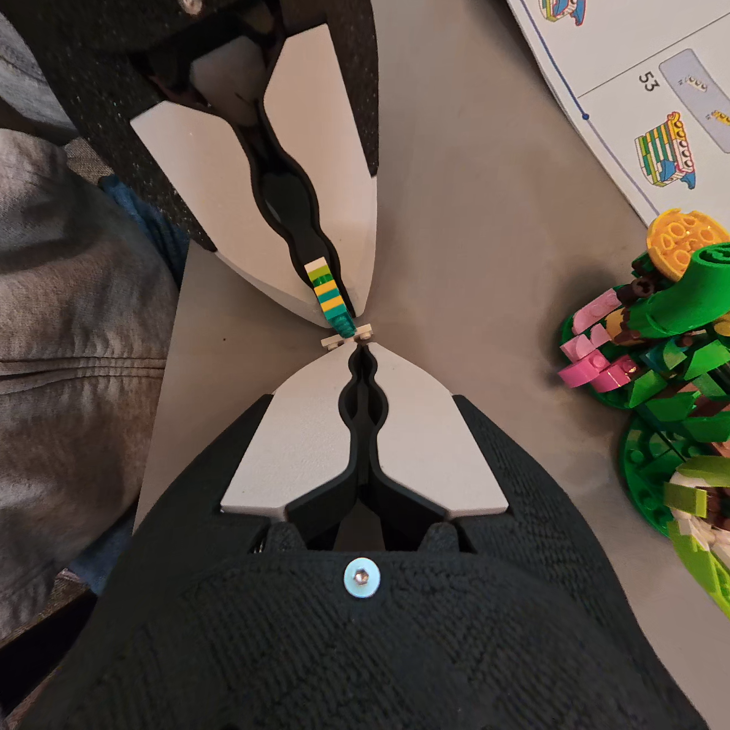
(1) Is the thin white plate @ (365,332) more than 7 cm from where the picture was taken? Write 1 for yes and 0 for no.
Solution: 1
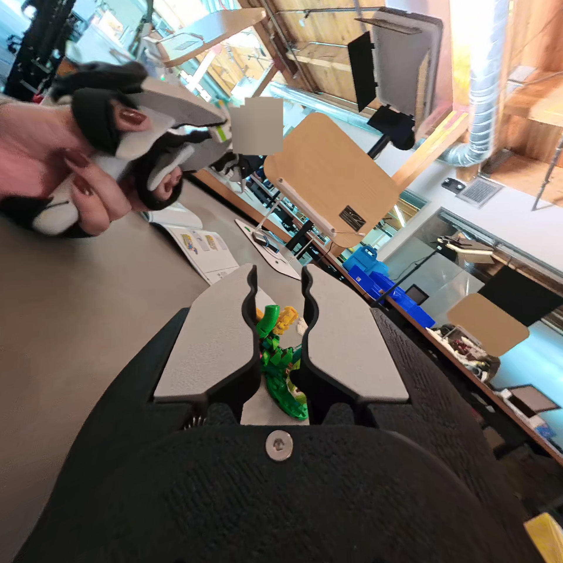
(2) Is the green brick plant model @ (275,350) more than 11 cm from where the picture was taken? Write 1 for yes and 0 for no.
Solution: 1
